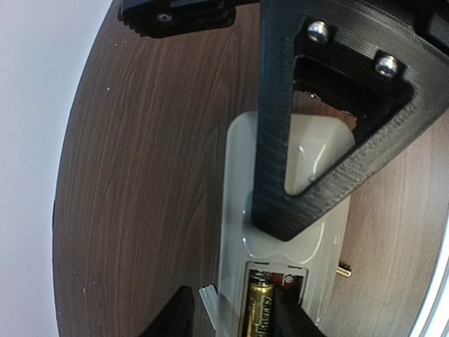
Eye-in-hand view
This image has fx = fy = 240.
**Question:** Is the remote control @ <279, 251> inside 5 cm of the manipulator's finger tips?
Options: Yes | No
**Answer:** Yes

